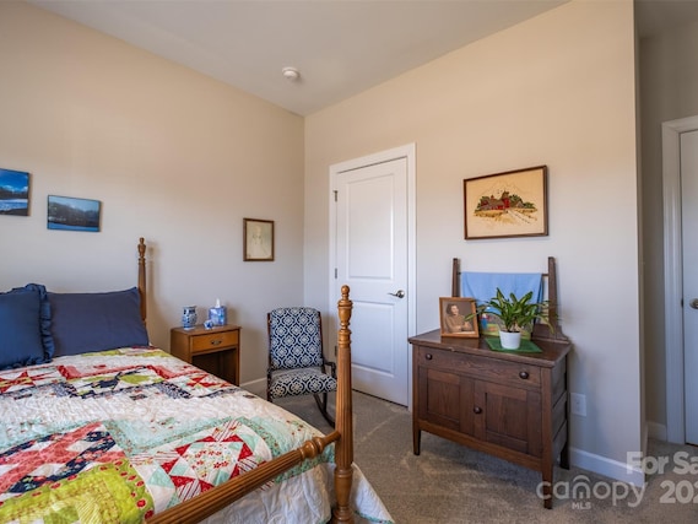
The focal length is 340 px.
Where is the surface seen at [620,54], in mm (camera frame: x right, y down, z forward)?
(1562, -1193, 1872)

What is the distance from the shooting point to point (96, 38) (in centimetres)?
246

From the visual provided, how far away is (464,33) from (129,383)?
2.99m

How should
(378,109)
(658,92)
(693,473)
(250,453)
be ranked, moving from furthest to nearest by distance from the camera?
(378,109) → (658,92) → (693,473) → (250,453)

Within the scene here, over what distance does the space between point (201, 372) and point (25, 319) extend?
1.02m

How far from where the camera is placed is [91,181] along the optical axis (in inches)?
96.0

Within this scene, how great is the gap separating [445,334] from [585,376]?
2.79ft

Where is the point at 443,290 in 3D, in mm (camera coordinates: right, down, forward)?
(752, 224, 2629)

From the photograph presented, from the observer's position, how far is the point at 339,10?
2195 mm

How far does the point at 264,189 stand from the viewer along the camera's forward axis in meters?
3.47

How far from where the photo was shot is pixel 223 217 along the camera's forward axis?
3.16 meters

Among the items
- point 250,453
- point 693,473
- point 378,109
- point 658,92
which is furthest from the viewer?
point 378,109

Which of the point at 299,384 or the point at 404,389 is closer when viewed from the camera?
the point at 299,384

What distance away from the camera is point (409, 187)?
2879 millimetres

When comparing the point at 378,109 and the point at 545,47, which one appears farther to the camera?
the point at 378,109

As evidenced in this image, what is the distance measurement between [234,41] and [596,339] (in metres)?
3.21

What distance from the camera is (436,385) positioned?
2077 millimetres

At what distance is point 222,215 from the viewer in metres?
3.15

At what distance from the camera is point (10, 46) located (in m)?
2.15

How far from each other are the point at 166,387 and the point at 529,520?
71.2 inches

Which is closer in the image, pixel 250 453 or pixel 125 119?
pixel 250 453

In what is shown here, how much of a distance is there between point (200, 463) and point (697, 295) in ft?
9.87

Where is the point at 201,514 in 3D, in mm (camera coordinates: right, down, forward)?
(-338, 583, 786)
